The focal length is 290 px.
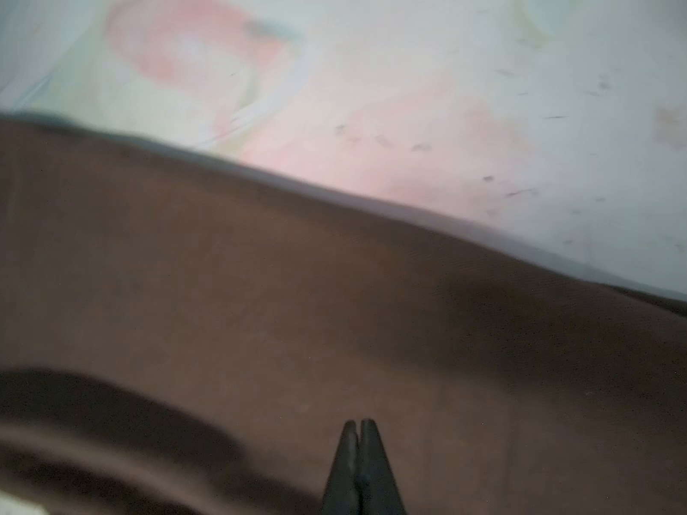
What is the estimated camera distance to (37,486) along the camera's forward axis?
0.184 meters

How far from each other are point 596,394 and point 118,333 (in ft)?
0.961

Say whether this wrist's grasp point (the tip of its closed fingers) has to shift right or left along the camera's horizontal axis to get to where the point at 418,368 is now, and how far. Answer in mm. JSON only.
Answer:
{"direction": "right", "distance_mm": 40}

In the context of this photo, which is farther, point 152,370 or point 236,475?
point 152,370

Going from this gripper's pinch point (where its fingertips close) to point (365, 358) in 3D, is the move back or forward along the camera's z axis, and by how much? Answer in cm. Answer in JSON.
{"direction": "forward", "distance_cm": 7.6}

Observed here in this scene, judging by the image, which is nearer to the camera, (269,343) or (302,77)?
(269,343)

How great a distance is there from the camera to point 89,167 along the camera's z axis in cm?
22.6

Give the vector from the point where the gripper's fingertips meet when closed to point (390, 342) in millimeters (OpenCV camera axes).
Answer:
(25, -6, 74)

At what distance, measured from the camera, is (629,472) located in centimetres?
13.4

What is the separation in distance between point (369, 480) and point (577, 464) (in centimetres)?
14.2

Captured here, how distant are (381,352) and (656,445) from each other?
5.49 inches

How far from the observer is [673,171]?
15.2cm

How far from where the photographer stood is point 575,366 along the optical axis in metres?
0.145

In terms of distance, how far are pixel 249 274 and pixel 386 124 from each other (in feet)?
0.424

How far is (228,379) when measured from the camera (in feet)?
0.608

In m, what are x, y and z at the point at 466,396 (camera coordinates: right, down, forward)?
(0.068, 0.072, 0.154)

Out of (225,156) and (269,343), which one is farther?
(225,156)

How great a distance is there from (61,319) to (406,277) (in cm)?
24.7

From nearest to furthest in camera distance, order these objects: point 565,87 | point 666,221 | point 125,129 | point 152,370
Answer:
point 666,221 < point 565,87 < point 152,370 < point 125,129

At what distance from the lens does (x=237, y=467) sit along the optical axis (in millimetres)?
174

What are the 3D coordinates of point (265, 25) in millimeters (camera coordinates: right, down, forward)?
(-57, -161, 221)

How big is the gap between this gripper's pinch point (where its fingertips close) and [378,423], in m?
0.080

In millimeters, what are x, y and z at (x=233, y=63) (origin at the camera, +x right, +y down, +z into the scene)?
(-81, -135, 222)

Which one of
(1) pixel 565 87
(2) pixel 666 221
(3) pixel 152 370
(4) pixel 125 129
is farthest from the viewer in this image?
(4) pixel 125 129

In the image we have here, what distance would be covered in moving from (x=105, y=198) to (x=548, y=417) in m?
0.318

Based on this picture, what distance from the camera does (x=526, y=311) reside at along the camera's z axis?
0.154m

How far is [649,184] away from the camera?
0.153m
